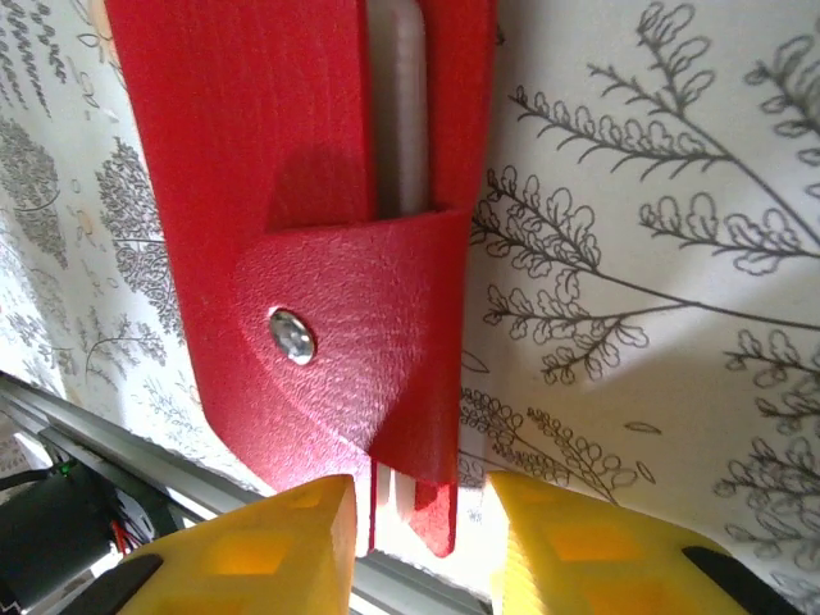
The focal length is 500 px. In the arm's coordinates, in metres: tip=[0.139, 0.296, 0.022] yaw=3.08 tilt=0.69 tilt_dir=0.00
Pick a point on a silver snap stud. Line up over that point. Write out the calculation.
Silver snap stud: pixel (291, 336)
Where the gripper would land: (430, 487)
Gap right in the image ~ -0.018 m
Gap up in the image ~ 0.033 m
Image right, in the arm's axes = (cos(yaw), sin(yaw)) = (cos(3.08), sin(3.08)) = (-0.998, 0.062)
Image up, in the arm's axes = (-sin(yaw), cos(yaw)) = (-0.062, -0.998)
Move = gap right * image right + gap up * image up = -0.018 * (-0.998, 0.062) + 0.033 * (-0.062, -0.998) = (0.016, -0.034) m
Goal = tip + move = (0.139, 0.296) + (0.016, -0.034) = (0.155, 0.262) m
Length of the move = sqrt(0.016**2 + (-0.034)**2) = 0.038 m
Already lined up (within 0.02 m)? 0.038 >= 0.02, so no
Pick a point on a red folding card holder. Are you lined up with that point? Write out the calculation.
Red folding card holder: pixel (249, 90)
Where the gripper would land: (430, 487)
Gap right in the image ~ -0.025 m
Gap up in the image ~ 0.070 m
Image right, in the arm's axes = (cos(yaw), sin(yaw)) = (cos(3.08), sin(3.08)) = (-0.998, 0.062)
Image up, in the arm's axes = (-sin(yaw), cos(yaw)) = (-0.062, -0.998)
Move = gap right * image right + gap up * image up = -0.025 * (-0.998, 0.062) + 0.070 * (-0.062, -0.998) = (0.021, -0.071) m
Goal = tip + move = (0.139, 0.296) + (0.021, -0.071) = (0.160, 0.225) m
Length of the move = sqrt(0.021**2 + (-0.071)**2) = 0.074 m
Lined up (within 0.02 m)? 0.074 >= 0.02, so no
